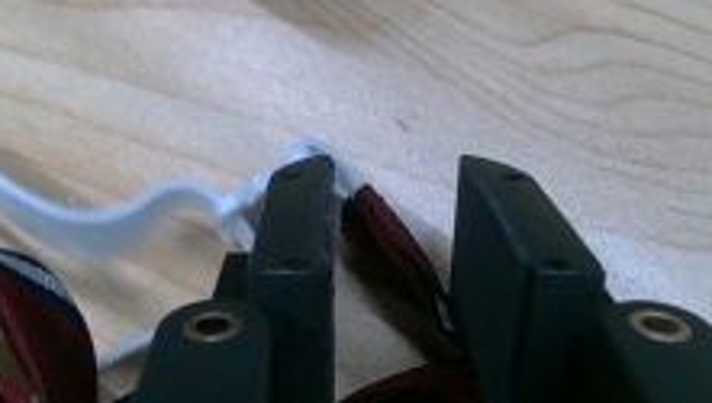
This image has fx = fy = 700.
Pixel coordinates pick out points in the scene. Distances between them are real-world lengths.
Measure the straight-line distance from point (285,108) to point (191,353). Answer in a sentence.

The segment joining point (285,108) and point (191,353) has a length of 6.6 cm.

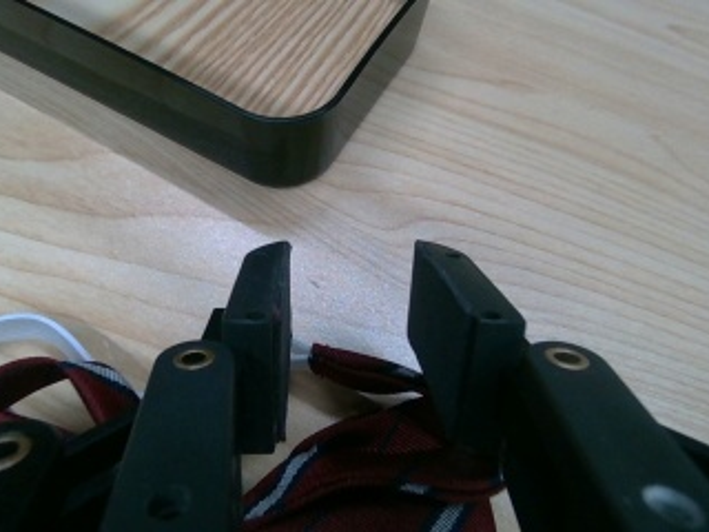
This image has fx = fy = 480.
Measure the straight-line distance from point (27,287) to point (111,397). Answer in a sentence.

The segment joining point (27,287) and point (111,397) has a length of 6.1 cm.

